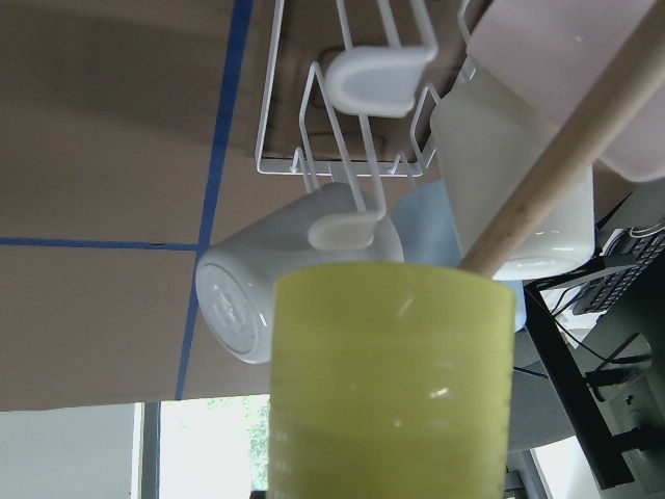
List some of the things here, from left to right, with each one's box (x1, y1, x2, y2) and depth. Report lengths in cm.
1. white mug: [195, 183, 403, 363], 20.0 cm
2. white wire dish rack: [256, 0, 440, 250], 12.3 cm
3. light blue cup: [392, 180, 526, 331], 26.9 cm
4. white mug: [430, 71, 594, 281], 20.9 cm
5. wooden stick: [460, 0, 665, 277], 11.4 cm
6. black keyboard: [573, 230, 665, 315], 89.3 cm

